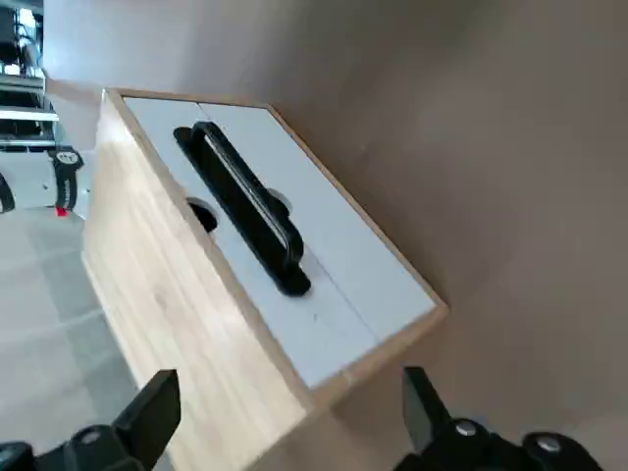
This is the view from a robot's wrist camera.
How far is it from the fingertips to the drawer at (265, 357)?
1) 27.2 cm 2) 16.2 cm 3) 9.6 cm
3

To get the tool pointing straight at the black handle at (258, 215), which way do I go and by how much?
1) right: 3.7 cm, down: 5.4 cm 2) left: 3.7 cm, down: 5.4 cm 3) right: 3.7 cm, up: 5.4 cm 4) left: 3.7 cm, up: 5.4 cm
4

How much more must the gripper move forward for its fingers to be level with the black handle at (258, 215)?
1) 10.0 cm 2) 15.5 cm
2

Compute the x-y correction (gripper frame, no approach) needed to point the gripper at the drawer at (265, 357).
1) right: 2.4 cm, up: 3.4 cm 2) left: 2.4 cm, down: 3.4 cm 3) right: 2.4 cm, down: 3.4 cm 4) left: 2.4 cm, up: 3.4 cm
2

